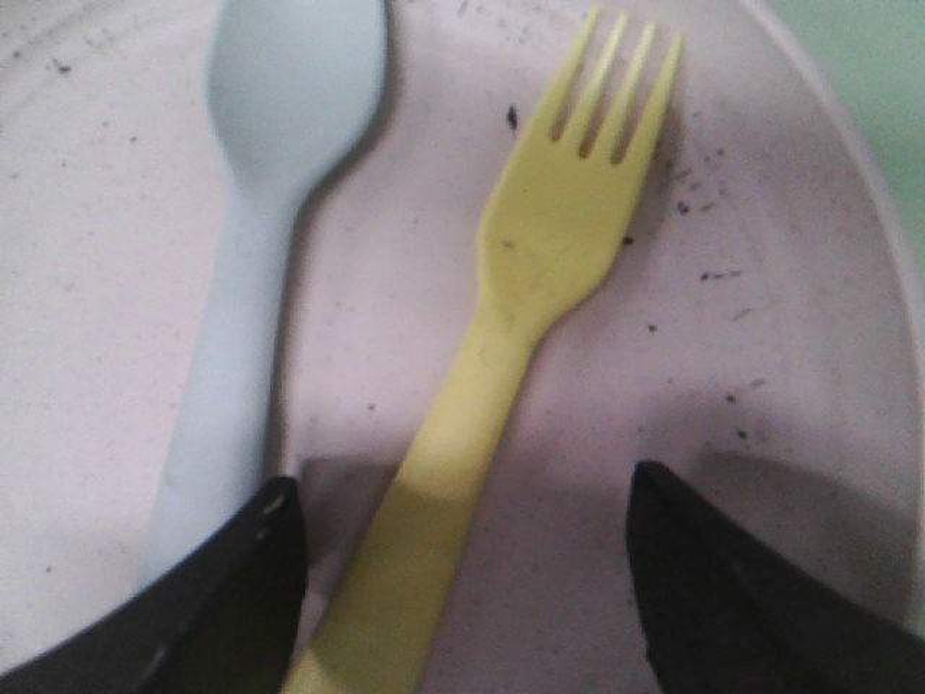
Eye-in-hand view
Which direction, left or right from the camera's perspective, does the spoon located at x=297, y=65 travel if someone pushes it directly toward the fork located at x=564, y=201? Right.
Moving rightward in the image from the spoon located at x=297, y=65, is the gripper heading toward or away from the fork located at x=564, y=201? Toward.
